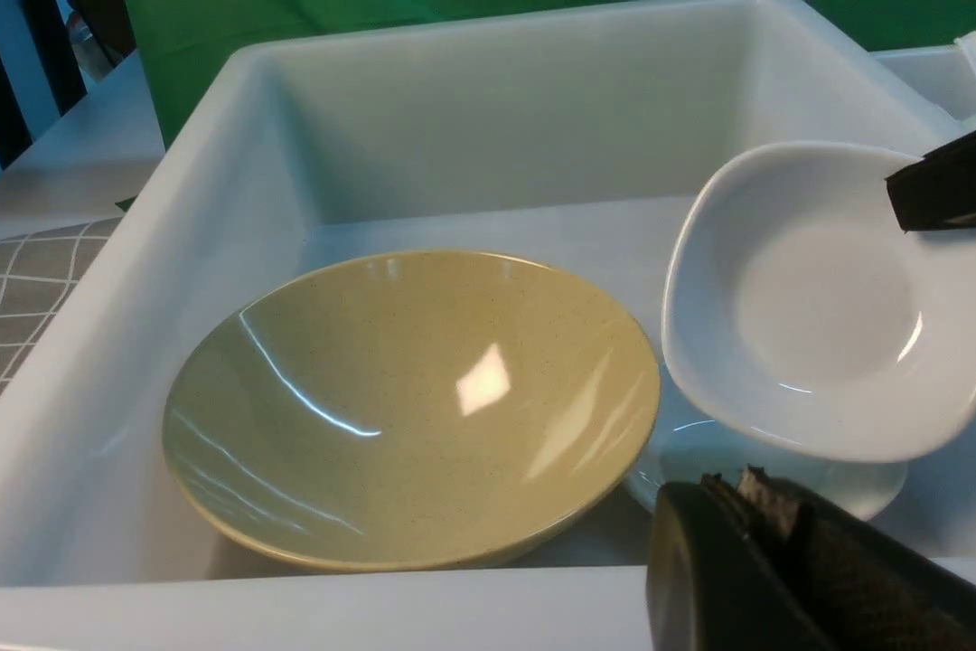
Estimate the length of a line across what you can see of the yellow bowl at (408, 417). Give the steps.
True size ≈ 21.2 cm
Opposite edges: (163, 426), (658, 395)
Size in pixels = √((658 - 163)² + (426 - 395)²) = 496 px
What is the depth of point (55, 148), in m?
0.898
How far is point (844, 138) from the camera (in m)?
0.450
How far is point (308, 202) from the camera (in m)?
0.650
